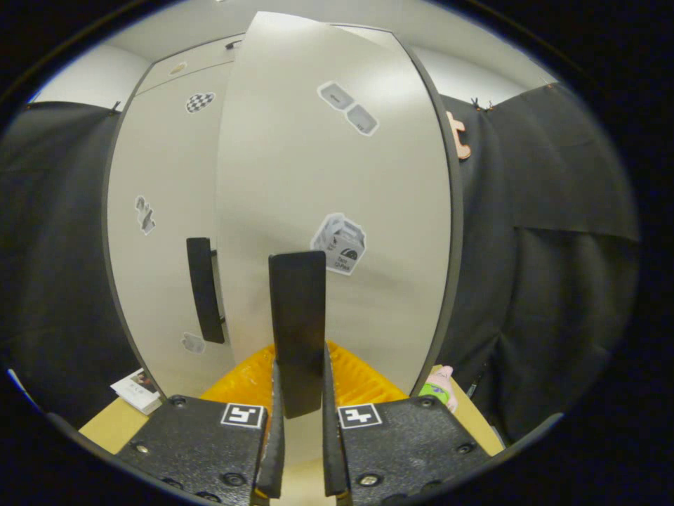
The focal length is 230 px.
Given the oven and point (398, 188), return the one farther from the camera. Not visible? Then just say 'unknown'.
unknown
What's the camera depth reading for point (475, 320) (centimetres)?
77.4
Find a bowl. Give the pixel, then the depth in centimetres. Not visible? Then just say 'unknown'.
unknown
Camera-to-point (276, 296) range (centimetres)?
11.4
